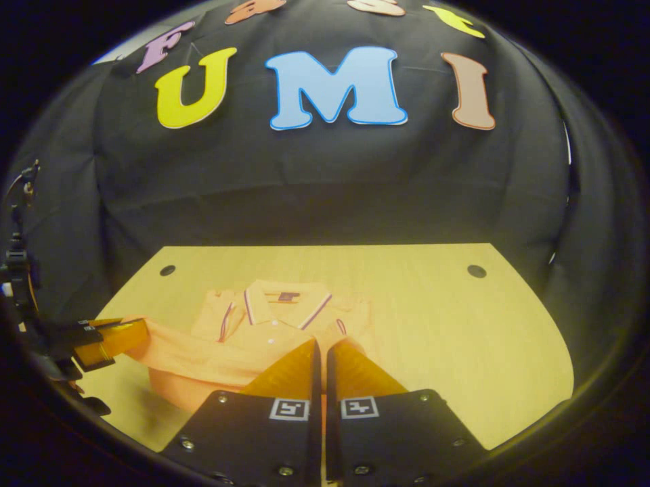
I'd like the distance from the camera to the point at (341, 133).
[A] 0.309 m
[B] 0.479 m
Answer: B
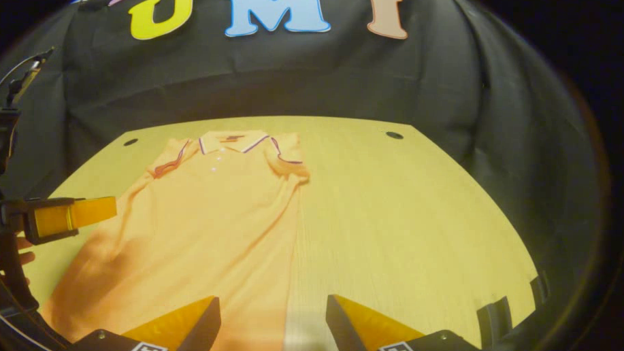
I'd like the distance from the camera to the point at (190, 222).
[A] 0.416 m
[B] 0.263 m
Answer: B
